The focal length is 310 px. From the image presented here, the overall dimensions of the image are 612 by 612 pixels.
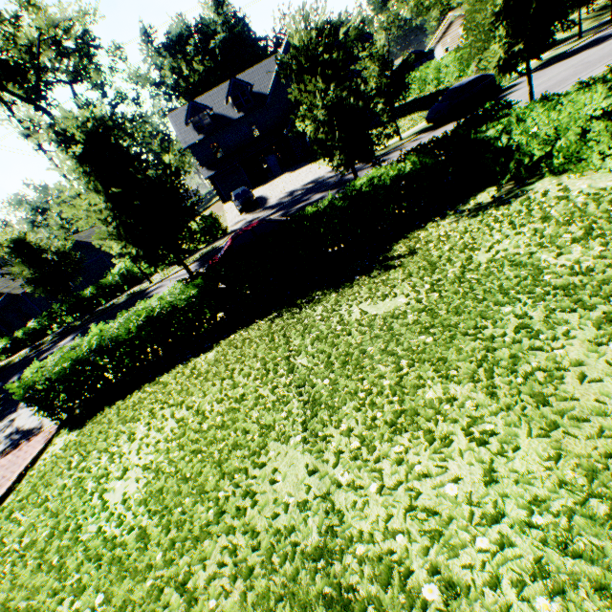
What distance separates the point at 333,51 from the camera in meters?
9.35

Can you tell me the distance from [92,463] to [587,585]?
7248mm

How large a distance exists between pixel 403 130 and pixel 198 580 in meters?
29.7

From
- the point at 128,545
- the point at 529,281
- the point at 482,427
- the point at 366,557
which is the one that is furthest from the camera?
the point at 529,281

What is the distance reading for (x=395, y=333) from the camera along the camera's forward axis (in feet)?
15.0

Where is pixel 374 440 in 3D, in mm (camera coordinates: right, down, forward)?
(682, 1339, 3051)

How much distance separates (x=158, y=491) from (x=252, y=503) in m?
1.88

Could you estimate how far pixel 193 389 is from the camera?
6.50 meters

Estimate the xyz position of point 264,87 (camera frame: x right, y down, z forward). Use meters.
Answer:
(-4.71, -24.75, 34.66)

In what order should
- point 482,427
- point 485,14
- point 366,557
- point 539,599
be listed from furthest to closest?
point 485,14
point 482,427
point 366,557
point 539,599

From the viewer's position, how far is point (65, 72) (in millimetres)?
23250

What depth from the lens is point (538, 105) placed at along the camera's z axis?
22.8 ft

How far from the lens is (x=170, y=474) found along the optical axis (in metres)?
4.26

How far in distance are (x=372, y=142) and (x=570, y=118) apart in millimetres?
6190

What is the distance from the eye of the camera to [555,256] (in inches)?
174

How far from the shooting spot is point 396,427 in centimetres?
305

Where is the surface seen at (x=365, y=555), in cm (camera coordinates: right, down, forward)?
(41, 171, 210)

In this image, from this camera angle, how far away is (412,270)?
6.21 meters

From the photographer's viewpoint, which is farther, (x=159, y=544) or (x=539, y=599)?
(x=159, y=544)

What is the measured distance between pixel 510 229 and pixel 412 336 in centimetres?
322

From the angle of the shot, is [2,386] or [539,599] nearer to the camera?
[539,599]

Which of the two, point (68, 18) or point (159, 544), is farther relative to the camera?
point (68, 18)

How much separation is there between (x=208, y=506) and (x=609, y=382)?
13.1 ft
